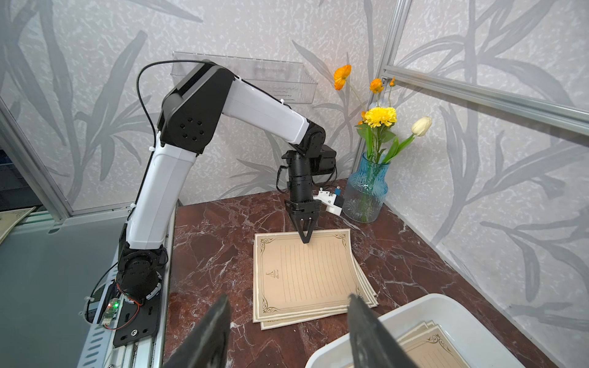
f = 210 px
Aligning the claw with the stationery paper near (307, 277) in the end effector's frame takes 0.05 m right and 0.33 m down.
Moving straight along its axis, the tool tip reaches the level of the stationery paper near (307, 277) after 0.30 m.
